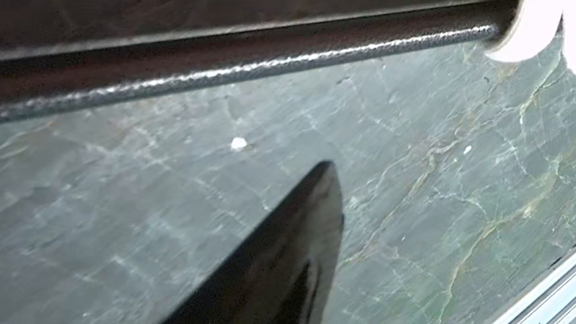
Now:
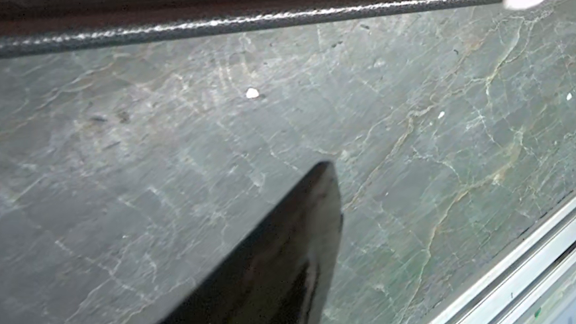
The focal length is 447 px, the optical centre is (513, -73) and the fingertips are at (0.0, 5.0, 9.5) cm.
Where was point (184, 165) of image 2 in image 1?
[156, 231]
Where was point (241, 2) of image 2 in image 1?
[218, 46]
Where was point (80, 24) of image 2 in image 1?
[6, 92]
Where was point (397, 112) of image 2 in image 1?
[415, 151]
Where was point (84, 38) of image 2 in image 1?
[15, 108]
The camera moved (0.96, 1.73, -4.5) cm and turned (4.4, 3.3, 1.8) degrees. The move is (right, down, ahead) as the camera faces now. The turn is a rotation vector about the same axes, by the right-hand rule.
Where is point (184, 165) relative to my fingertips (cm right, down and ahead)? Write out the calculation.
Match in image 1: (156, 231)
Lens distortion: small
Corrected for the turn = (156, 231) rotated by (-4.4, -3.3, -1.8) degrees = (99, 315)
Disparity in y = 315 - 165 = 150 px
Pixels from centre = 315 - (-73) = 388 px
Depth = (focal length * move down - pixels from centre * move ahead) / disparity = (447 * 1.73 - 388 * (-4.5)) / 150 = (773.31 - (-1746)) / 150 = 2519.31 / 150 = 16.8 cm
Right of the camera: about -12.4 cm
Down from the camera: about 8.4 cm
Offset = (right, down, depth) - fingertips = (-12.4, 8.4, 16.8) - (0.0, 5.0, 9.5) = (-12.4, 3.4, 7.3) cm
Would the fingertips close on that exact spot? no
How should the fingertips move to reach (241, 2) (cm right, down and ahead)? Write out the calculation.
Match in image 1: (218, 46)
Lens distortion: small
Corrected for the turn = (218, 46) rotated by (-4.4, -3.3, -1.8) degrees = (176, 100)
Disparity in y = 100 - 2 = 98 px
Pixels from centre = 100 - (-73) = 173 px
Depth = (focal length * move down - pixels from centre * move ahead) / disparity = (447 * 1.73 - 173 * (-4.5)) / 98 = (773.31 - (-778.5)) / 98 = 1551.81 / 98 = 15.8 cm
Right of the camera: about -9.6 cm
Down from the camera: about 2.5 cm
Offset = (right, down, depth) - fingertips = (-9.6, 2.5, 15.8) - (0.0, 5.0, 9.5) = (-9.6, -2.5, 6.3) cm
Would the fingertips close on that exact spot? no
